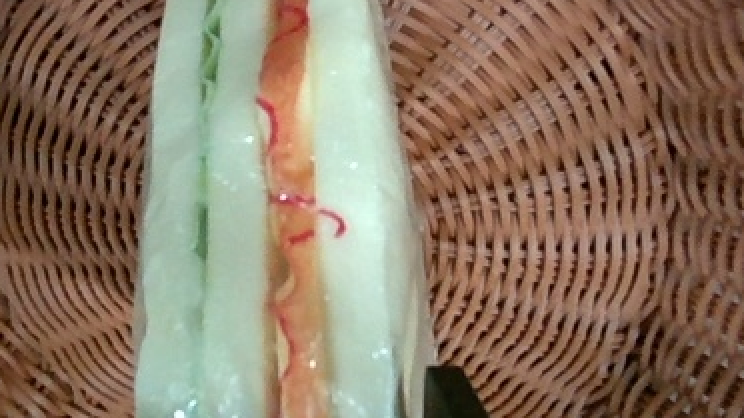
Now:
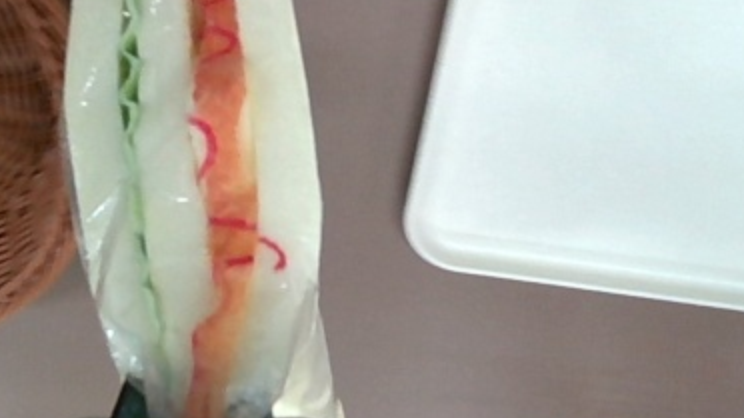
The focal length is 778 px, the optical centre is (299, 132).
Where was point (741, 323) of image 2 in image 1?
out of view
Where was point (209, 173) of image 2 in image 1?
moved
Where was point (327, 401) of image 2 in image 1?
moved
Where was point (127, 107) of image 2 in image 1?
moved
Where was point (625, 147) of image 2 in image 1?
out of view
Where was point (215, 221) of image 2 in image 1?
moved
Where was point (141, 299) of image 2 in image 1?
moved
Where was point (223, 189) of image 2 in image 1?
moved
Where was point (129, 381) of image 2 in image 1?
on the gripper
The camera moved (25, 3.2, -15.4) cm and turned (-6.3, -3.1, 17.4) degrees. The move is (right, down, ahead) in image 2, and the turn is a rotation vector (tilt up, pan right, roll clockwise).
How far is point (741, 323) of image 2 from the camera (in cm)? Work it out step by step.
Match in image 1: out of view, so can't triangulate
Depth ≈ 44.2 cm
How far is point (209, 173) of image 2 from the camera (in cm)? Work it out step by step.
Match in image 1: it moved, so can't triangulate
Depth ≈ 13.9 cm
